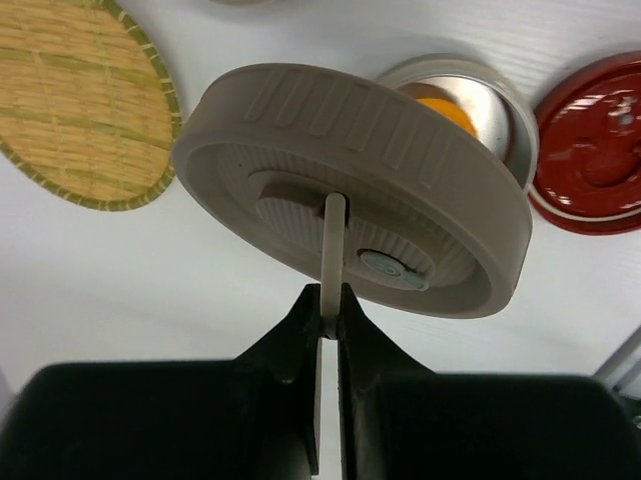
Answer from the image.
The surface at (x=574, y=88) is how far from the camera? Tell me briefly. It's 9.1 in away.
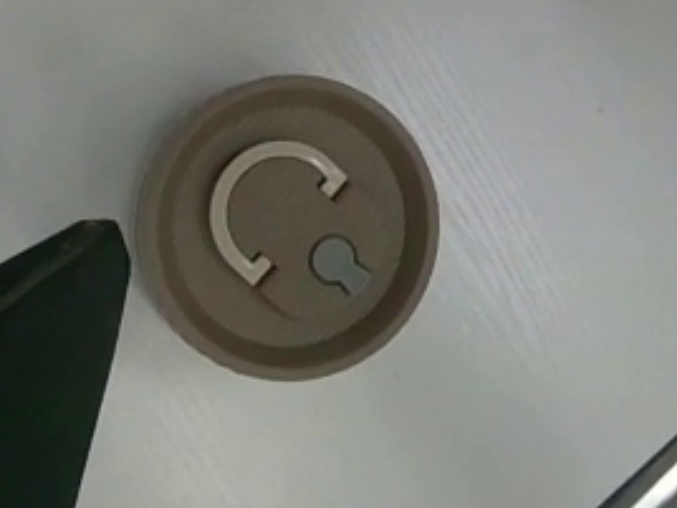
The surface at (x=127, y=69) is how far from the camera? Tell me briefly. It's 16.4 in away.
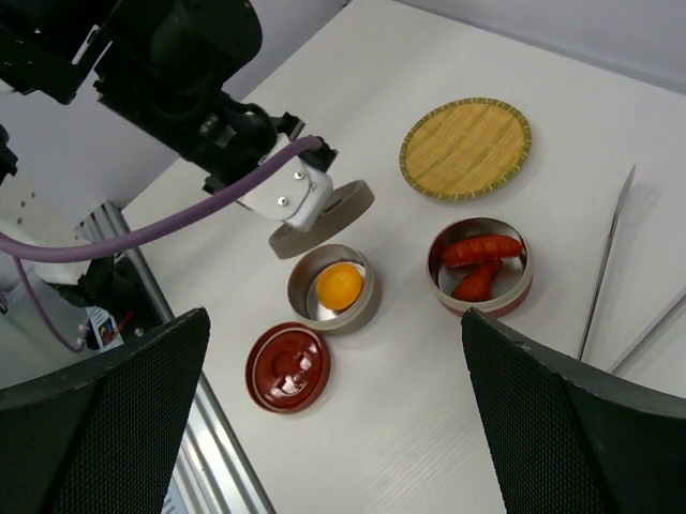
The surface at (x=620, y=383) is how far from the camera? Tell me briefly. It's 3.4 in away.
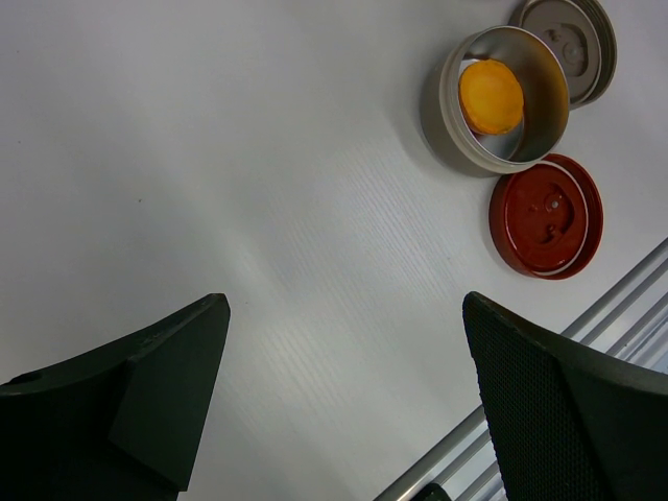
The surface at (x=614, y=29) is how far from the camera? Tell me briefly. It's 16.4 in away.
